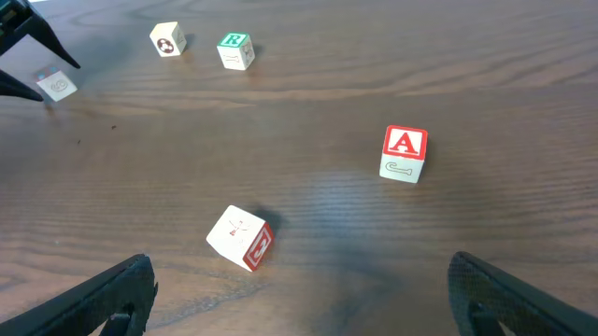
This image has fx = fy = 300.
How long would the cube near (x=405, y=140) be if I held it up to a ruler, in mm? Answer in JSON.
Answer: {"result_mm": 40}
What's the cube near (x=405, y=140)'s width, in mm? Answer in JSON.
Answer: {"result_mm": 28}
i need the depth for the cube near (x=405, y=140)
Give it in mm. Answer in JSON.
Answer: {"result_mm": 225}
